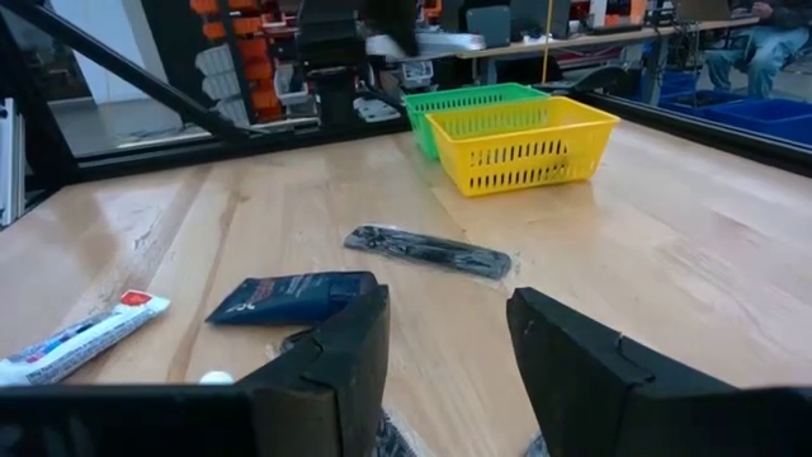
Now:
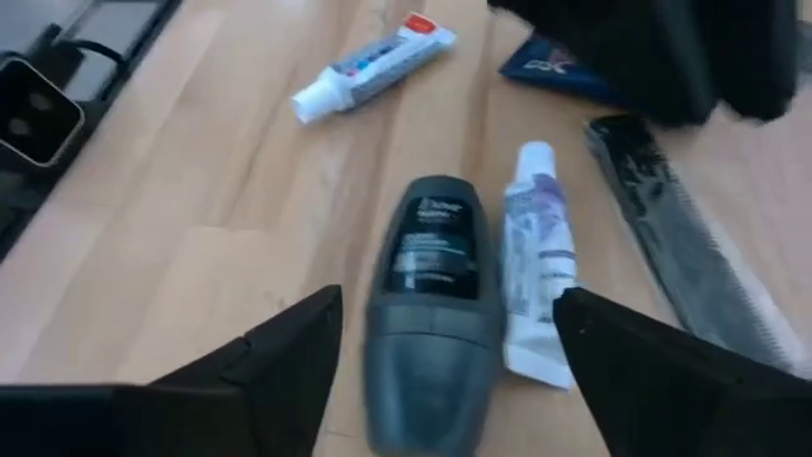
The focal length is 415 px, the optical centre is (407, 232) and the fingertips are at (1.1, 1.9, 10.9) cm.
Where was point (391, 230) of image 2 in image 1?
out of view
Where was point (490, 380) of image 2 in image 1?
out of view
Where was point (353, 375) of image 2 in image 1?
out of view
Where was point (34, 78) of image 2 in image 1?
out of view
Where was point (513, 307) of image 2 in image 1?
out of view
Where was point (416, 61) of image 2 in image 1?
[123, 329]
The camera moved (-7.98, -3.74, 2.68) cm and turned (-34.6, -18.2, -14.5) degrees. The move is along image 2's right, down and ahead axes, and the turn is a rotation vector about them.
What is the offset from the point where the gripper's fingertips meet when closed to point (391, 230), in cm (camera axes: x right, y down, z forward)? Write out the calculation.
Match in image 1: out of view, so can't triangulate
Estimated depth ≈ 15.7 cm
Right of the camera = (x − centre x) × depth / focal length = (391 − 407) × 15.7 / 415 = -0.6 cm
Down from the camera = (y − centre y) × depth / focal length = (230 − 232) × 15.7 / 415 = -0.1 cm
From the fingertips = (right, down, depth) − fingertips = (-0.6, -0.1, 15.7) − (1.1, 1.9, 10.9) = (-1.7, -2.0, 4.8) cm
Between the fingers? no
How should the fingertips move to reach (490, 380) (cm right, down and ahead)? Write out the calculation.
Match in image 1: out of view, so can't triangulate
Estimated depth ≈ 12.8 cm
Right of the camera = (x − centre x) × depth / focal length = (490 − 407) × 12.8 / 415 = 2.6 cm
Down from the camera = (y − centre y) × depth / focal length = (380 − 232) × 12.8 / 415 = 4.6 cm
From the fingertips = (right, down, depth) − fingertips = (2.6, 4.6, 12.8) − (1.1, 1.9, 10.9) = (1.5, 2.7, 1.9) cm
Between the fingers? no
